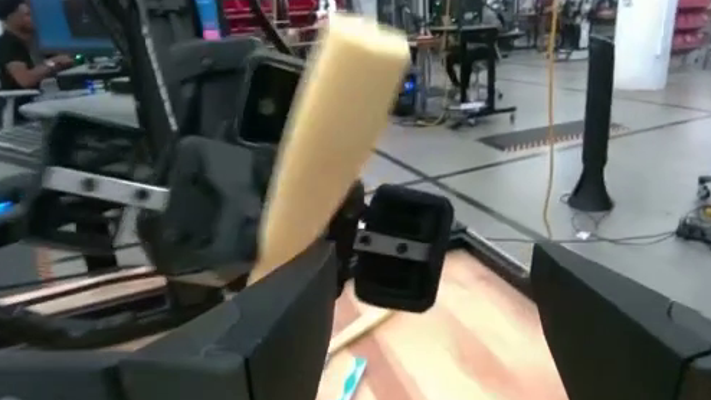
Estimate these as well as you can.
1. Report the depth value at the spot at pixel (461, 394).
431 mm.
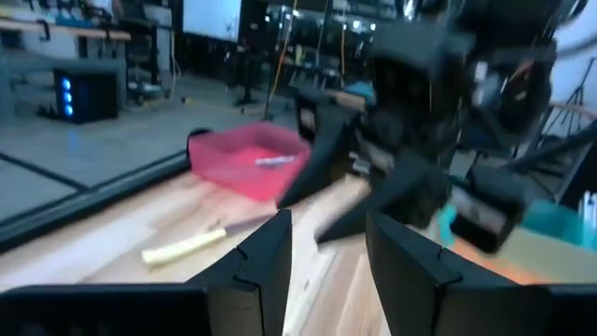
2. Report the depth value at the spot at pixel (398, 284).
78 mm.
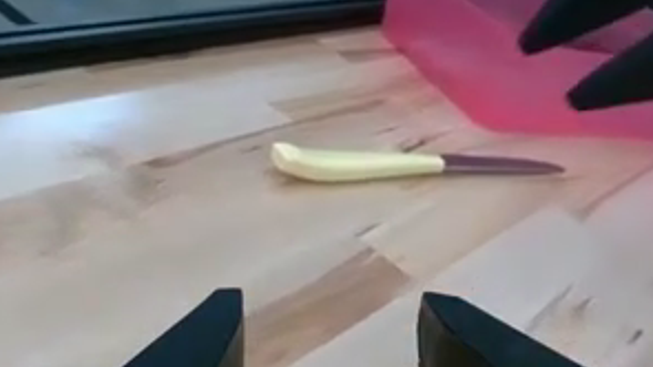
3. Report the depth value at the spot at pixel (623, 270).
397 mm.
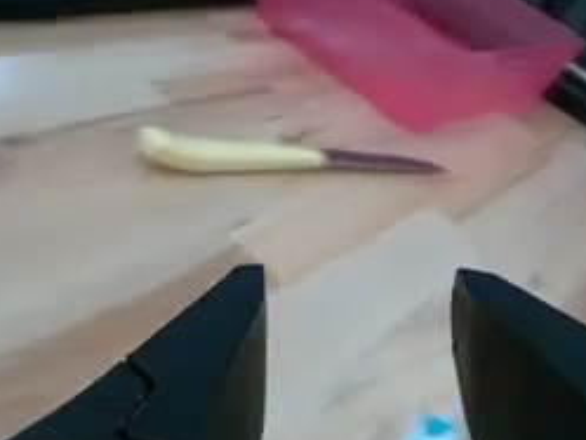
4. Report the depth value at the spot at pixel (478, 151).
540 mm.
